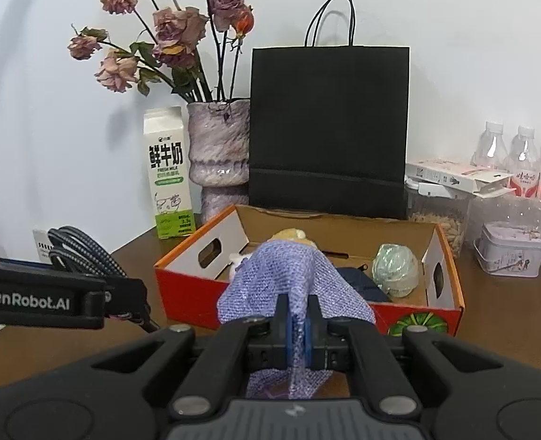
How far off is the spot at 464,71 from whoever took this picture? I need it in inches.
19.5 inches

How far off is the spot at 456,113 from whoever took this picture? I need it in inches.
20.7 inches

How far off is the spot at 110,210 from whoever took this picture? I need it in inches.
35.8 inches

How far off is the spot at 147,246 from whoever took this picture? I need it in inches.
23.7 inches

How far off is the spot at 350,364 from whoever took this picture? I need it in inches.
3.3 inches

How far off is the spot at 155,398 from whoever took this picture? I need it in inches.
2.5 inches

